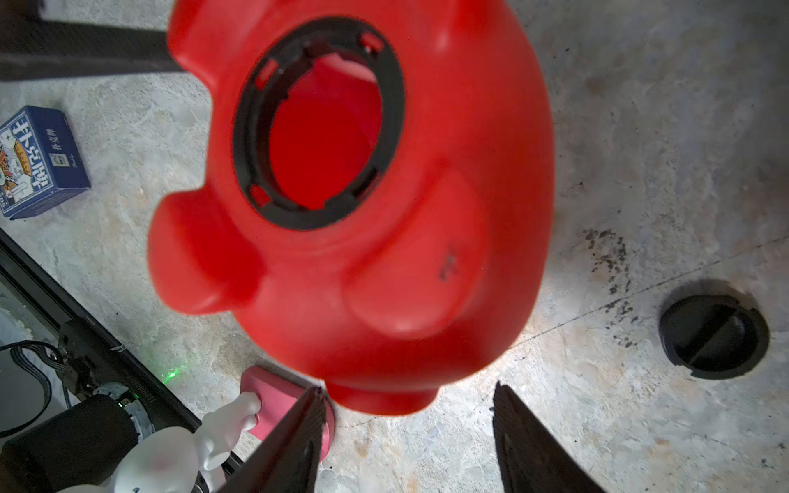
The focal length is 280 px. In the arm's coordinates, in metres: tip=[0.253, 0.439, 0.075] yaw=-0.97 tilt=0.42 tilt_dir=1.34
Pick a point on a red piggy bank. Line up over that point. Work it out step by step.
Red piggy bank: pixel (401, 98)
Spot straight below the gripper: (437, 319)
Error right in the picture ~ 0.008 m (measured parallel to the ground, though from here the point appears left of the landing spot)
Error up in the picture ~ 0.082 m
Picture right, in the arm's axes = (cos(yaw), sin(yaw)) = (cos(-0.97), sin(-0.97)) = (0.565, -0.825)
Picture up, in the arm's axes = (-sin(yaw), cos(yaw)) = (0.825, 0.565)
Move = error right * picture right + error up * picture up = 0.008 * (0.565, -0.825) + 0.082 * (0.825, 0.565) = (0.072, 0.040) m
Goal = tip + move = (0.253, 0.439) + (0.072, 0.040) = (0.325, 0.479) m
Length of the move = sqrt(0.072**2 + 0.040**2) = 0.082 m
Lined up before the move (within 0.02 m)? 0.082 >= 0.02, so no
